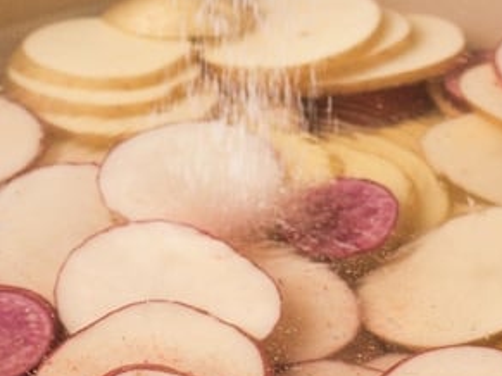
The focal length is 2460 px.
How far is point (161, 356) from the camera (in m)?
0.56
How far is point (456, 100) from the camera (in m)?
0.68
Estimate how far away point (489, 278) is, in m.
0.60
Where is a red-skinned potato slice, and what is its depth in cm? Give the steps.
Location: (154, 349)
Edge pixels: (42, 361), (259, 347)
Size in the image = √((259 − 42)² + (361 − 347)²) = 217 px
True size ≈ 5.0 cm
Depth = focal length × true size ÷ size in the image = 2460 × 5.0 ÷ 217 = 56.7 cm
